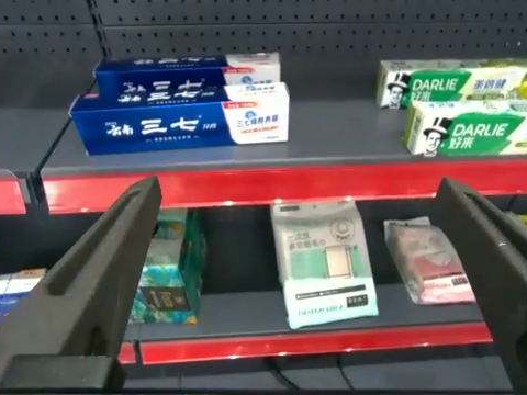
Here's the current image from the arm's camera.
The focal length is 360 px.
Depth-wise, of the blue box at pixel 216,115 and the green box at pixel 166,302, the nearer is the blue box.
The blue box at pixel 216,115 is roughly 6.2cm across.
